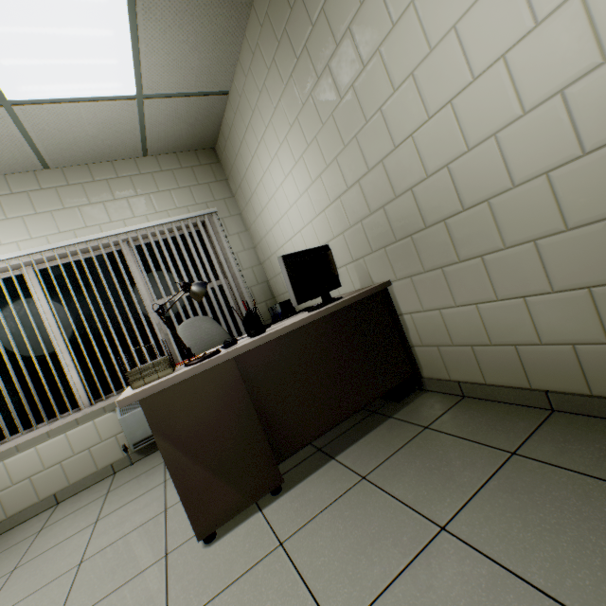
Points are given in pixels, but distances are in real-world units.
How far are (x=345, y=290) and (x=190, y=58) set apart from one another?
244cm

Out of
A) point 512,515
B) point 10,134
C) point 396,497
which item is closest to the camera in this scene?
point 512,515

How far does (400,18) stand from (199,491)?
258cm

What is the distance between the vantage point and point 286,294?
12.6 ft

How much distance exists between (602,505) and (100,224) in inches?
172

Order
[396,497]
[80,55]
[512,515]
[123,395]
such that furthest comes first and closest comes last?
1. [80,55]
2. [123,395]
3. [396,497]
4. [512,515]

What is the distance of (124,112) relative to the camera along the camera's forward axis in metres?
2.94

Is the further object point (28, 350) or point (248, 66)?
point (28, 350)

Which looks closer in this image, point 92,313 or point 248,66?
point 248,66

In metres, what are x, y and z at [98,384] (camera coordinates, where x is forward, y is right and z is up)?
(3.11, -2.09, -0.84)

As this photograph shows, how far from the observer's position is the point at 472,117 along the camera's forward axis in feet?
4.55

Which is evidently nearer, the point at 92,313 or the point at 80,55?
the point at 80,55

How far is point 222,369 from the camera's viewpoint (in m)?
1.68

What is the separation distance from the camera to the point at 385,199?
1.97 meters

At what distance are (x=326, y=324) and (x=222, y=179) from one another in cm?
304

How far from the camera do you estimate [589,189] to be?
3.74ft

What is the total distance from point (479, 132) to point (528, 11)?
1.30 ft

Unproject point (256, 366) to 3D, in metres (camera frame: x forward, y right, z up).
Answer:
(1.80, -0.28, -0.38)

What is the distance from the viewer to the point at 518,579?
2.92ft

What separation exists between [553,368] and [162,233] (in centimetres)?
397

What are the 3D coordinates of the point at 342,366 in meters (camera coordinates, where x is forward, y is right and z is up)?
(2.04, 0.26, -0.43)

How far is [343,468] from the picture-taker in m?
1.73

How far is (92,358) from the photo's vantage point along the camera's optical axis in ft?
11.1
